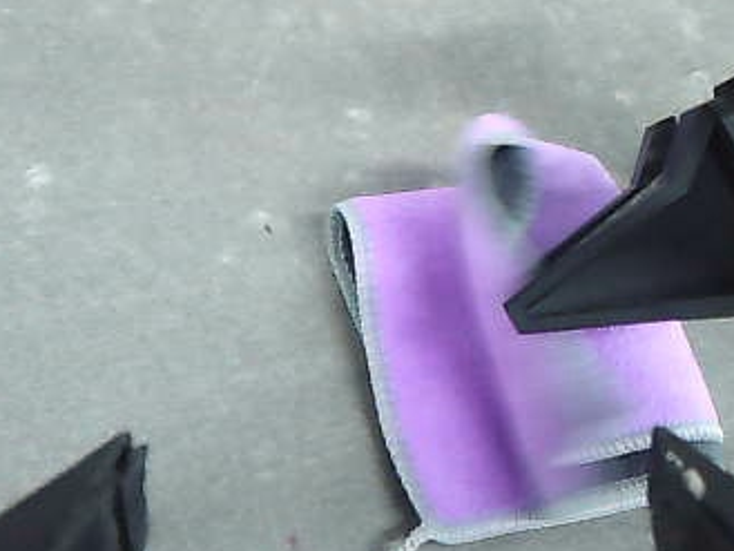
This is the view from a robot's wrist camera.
Given the point at (344, 199) and the point at (186, 371), return the one farther from the camera.
Probably the point at (344, 199).
Along the viewing direction, how far away is the cloth @ (512, 382)?
13.8 inches from the camera.
Report the point-to-point distance between the cloth @ (512, 382) and the point at (279, 398).
I get 3.2 inches.
